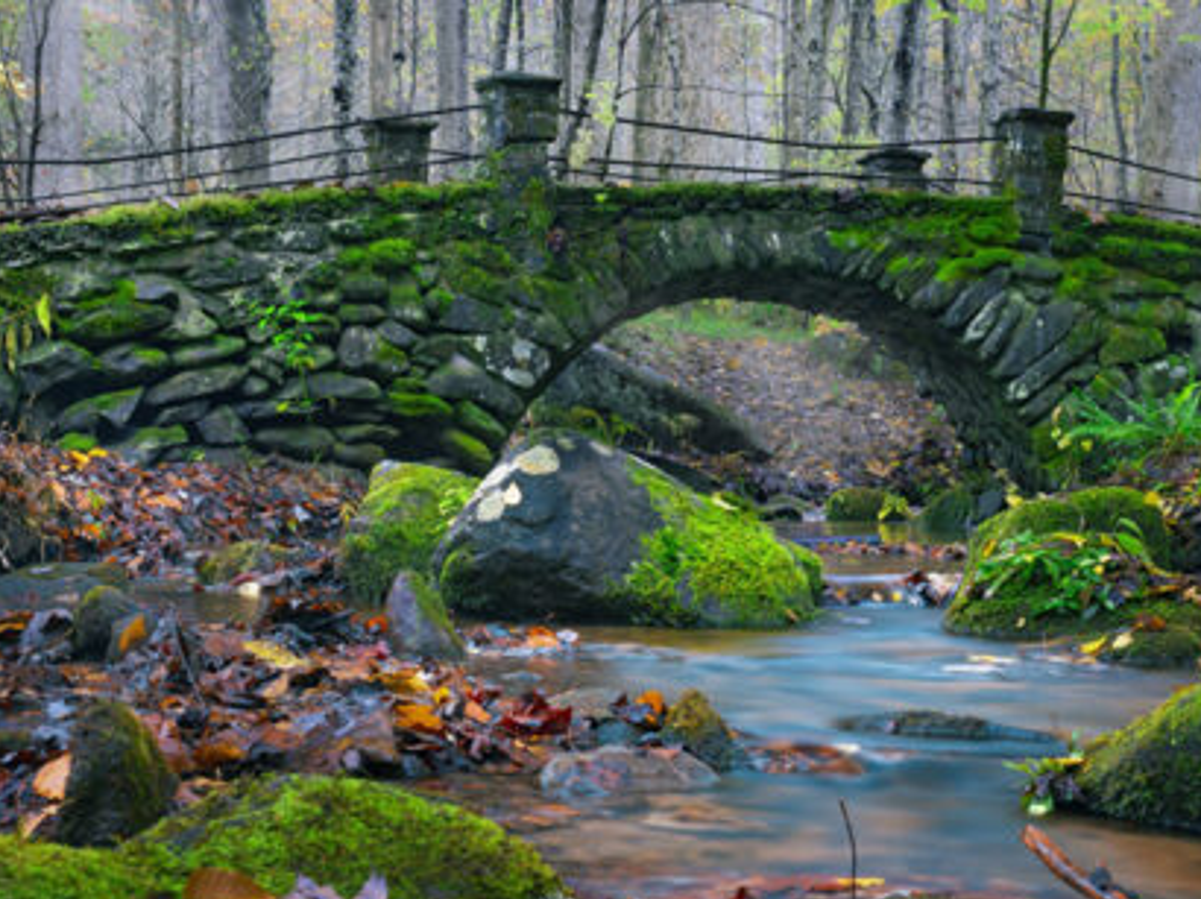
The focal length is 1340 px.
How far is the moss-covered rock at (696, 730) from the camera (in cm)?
403.1
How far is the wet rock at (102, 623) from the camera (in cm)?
481.2
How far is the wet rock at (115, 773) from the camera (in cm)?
249.8
